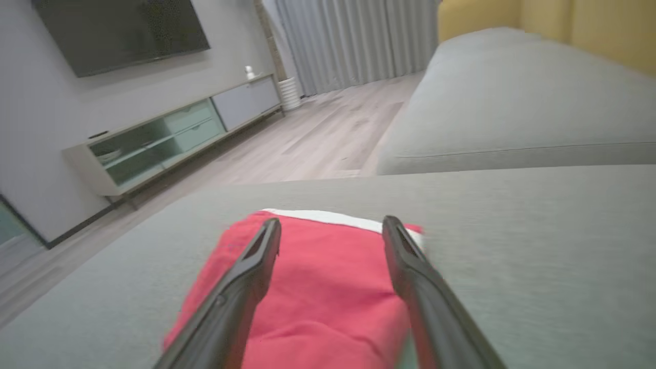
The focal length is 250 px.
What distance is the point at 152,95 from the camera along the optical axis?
1968 millimetres

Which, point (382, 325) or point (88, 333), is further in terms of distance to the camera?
point (88, 333)

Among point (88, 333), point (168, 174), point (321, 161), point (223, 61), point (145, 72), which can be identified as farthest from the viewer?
point (223, 61)

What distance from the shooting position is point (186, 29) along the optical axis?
6.938ft

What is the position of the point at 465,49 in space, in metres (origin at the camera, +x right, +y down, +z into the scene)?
(0.676, -0.771, 1.224)

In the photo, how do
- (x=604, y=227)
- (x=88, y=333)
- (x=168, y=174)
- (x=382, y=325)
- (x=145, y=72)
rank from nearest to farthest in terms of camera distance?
(x=382, y=325) < (x=604, y=227) < (x=88, y=333) < (x=145, y=72) < (x=168, y=174)

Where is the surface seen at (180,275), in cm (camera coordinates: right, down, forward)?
(-17.1, 8.2, 28.9)

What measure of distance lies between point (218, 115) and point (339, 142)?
1.203m

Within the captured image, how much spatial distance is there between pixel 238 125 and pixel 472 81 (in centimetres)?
214.9

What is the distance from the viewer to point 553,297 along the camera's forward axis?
0.153 meters

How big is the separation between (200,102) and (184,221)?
2003mm

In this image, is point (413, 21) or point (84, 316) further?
point (413, 21)

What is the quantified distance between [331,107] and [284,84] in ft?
2.481

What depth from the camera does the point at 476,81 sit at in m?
0.688

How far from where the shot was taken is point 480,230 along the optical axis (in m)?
0.216

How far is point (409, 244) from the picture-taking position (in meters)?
0.091

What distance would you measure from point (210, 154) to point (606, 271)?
8.786ft

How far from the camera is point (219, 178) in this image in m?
1.754

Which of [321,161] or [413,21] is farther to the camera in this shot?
[413,21]

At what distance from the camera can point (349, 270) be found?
16.8 centimetres

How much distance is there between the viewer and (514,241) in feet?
0.642

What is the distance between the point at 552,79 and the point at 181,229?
81.7 cm

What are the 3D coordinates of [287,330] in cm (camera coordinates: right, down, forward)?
(-2.5, 7.6, 15.3)
